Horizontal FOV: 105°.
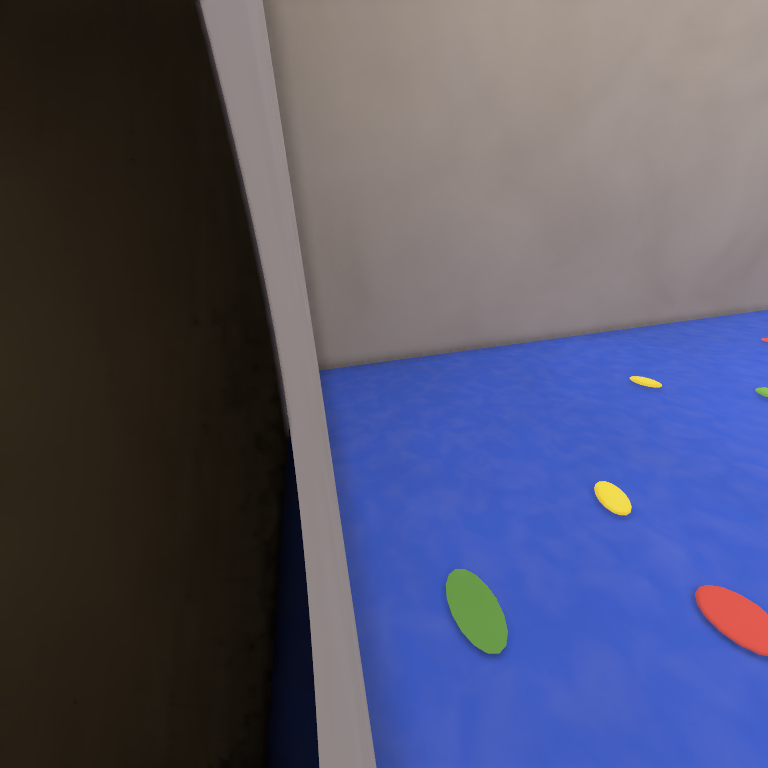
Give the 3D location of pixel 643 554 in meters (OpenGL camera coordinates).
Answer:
(0.310, -0.204, -0.353)

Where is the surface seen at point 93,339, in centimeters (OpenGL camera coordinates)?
(-11.2, 1.7, -11.3)

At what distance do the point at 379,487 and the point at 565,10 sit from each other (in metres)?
1.183

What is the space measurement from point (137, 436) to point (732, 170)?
5.687 feet

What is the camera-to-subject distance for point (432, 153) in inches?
30.17

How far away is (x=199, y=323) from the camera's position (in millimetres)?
222

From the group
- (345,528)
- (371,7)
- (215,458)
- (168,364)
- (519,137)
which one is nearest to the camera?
(168,364)

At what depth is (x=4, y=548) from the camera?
7.3 centimetres

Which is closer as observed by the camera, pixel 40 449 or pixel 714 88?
pixel 40 449

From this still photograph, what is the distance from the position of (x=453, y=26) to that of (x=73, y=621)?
109.4 centimetres

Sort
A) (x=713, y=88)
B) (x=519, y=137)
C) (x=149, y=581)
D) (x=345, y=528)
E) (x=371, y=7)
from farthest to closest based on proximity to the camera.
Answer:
(x=713, y=88)
(x=519, y=137)
(x=371, y=7)
(x=345, y=528)
(x=149, y=581)

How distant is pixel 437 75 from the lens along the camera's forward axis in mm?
704

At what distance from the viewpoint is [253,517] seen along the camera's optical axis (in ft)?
0.932

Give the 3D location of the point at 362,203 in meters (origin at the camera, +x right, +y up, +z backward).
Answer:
(-0.056, 0.473, -0.773)

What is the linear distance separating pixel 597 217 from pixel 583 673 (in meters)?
1.171

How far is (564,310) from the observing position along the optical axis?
1.067m

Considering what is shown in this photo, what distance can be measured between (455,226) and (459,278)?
14.6cm

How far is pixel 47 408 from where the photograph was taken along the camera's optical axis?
0.090 m

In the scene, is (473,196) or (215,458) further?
(473,196)

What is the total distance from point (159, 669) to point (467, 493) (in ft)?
1.306

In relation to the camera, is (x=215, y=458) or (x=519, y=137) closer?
(x=215, y=458)

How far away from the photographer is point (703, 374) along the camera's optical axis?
77.8 cm

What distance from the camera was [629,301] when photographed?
1.123 m
